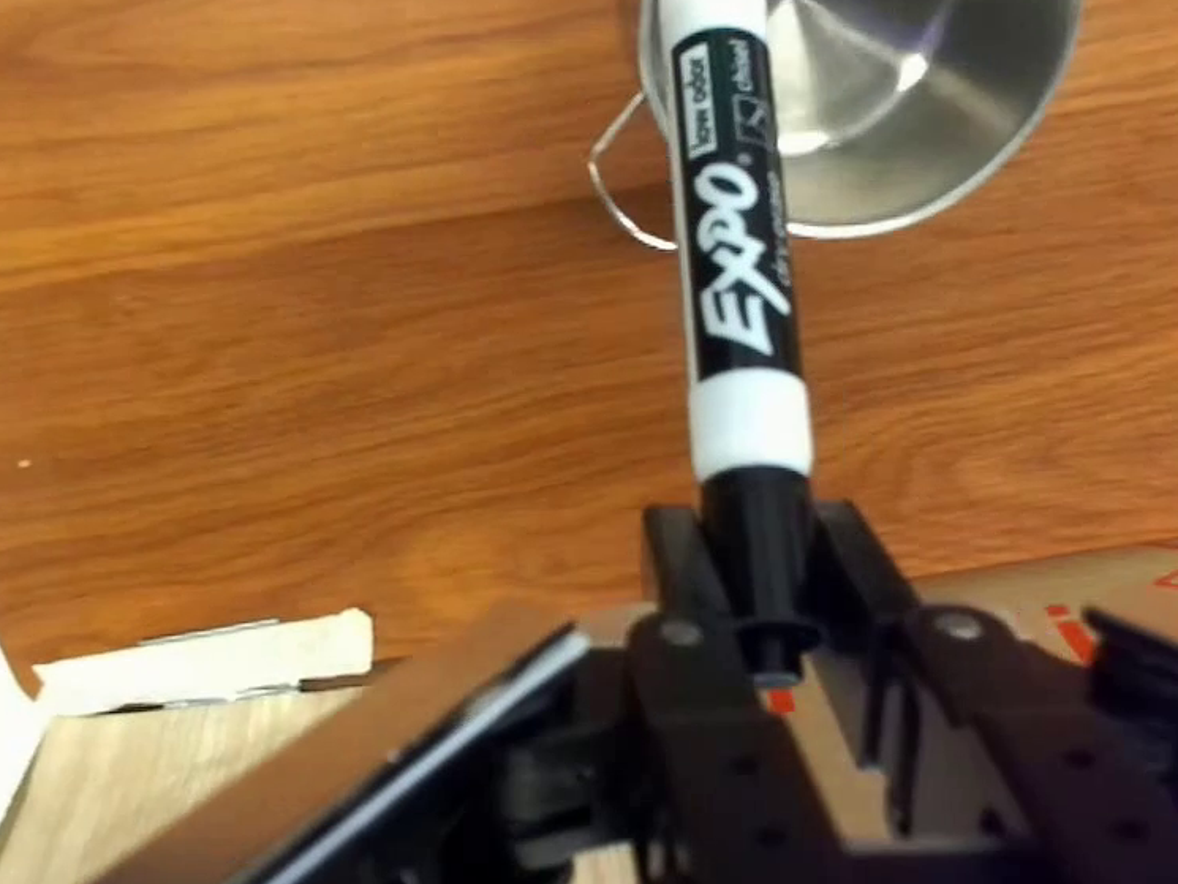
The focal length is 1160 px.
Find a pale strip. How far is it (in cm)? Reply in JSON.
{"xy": [211, 664], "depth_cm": 39.7}
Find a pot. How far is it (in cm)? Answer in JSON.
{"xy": [928, 113], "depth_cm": 29.2}
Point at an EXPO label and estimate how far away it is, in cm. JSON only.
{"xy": [731, 226], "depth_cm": 17.6}
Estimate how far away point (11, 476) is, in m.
0.364
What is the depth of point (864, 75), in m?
0.305
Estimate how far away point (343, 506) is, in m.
0.373
